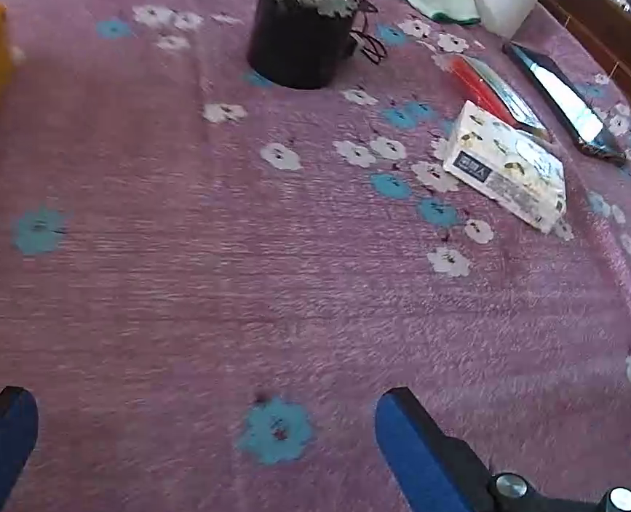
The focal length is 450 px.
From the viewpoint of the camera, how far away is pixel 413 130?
0.255 metres

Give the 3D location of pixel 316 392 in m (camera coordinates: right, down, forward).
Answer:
(0.002, 0.045, 0.145)

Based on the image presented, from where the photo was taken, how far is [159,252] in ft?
0.521

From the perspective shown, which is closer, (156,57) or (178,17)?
(156,57)

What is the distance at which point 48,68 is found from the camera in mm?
207

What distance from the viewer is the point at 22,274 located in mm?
136

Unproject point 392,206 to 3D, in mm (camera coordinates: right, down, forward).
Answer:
(37, -23, 210)

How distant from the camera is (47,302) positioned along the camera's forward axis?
13.3cm

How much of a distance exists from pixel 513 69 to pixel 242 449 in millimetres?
412

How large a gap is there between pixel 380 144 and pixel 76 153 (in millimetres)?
155

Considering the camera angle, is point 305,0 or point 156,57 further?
point 156,57

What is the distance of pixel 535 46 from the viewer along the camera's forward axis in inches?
17.20

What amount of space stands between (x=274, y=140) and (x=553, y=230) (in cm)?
17.2

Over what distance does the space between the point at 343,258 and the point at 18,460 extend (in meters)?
0.138

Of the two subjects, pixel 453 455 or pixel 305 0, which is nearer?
pixel 453 455

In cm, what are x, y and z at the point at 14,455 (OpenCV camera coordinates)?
(-6.6, 4.6, 7.7)

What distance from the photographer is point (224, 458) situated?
4.85 inches

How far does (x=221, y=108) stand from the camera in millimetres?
217

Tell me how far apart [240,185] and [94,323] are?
0.285 ft

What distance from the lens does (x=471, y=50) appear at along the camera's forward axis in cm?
34.8

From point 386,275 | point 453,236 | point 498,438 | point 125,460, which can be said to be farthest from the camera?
point 453,236

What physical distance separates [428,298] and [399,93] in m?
0.154

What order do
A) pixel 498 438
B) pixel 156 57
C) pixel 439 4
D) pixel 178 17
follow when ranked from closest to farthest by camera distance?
pixel 498 438 → pixel 156 57 → pixel 178 17 → pixel 439 4
